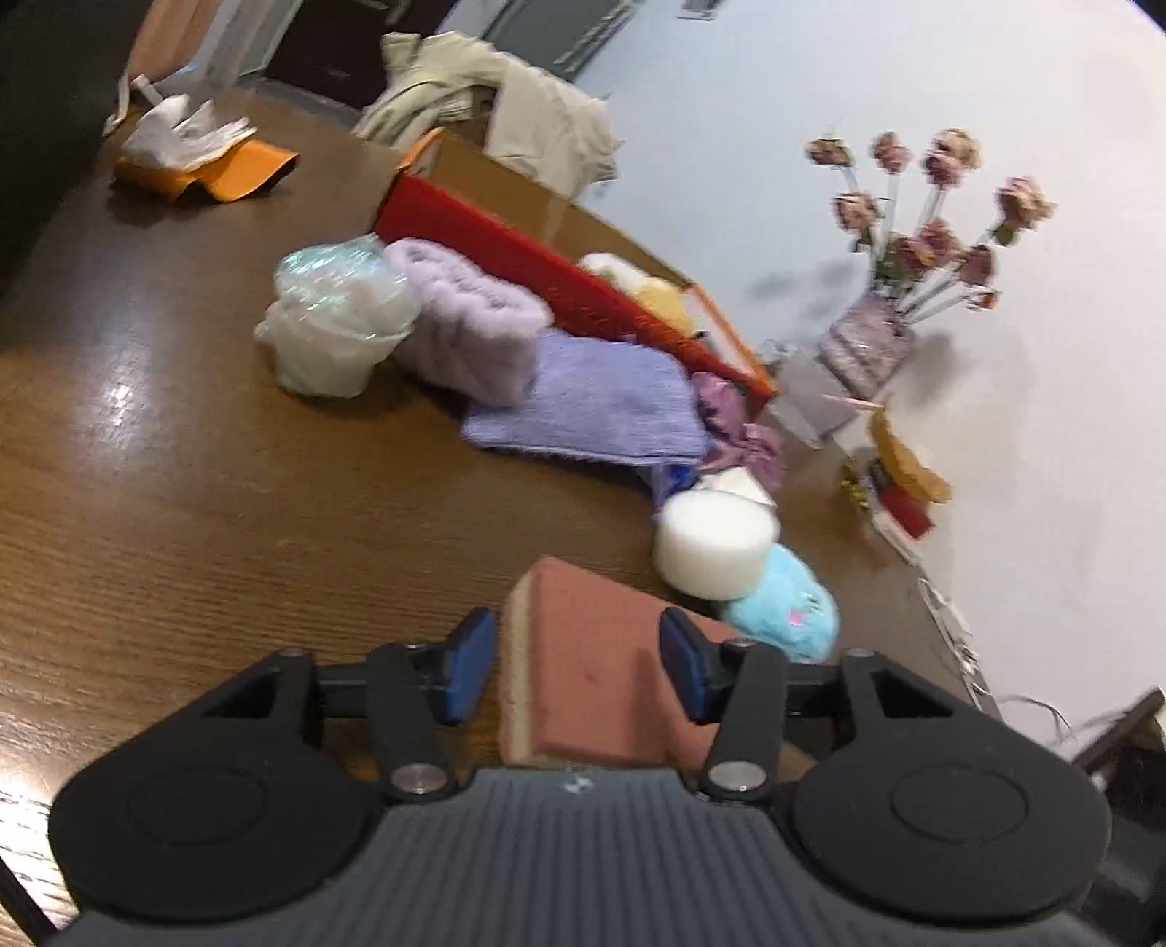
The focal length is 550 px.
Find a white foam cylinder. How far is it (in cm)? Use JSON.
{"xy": [714, 537], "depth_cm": 26.0}
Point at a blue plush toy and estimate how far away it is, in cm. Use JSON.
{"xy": [791, 613], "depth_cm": 26.9}
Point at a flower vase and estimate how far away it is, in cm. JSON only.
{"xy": [868, 343], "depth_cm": 77.5}
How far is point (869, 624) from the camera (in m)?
0.43
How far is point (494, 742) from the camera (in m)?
0.16
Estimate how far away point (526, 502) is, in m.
0.26
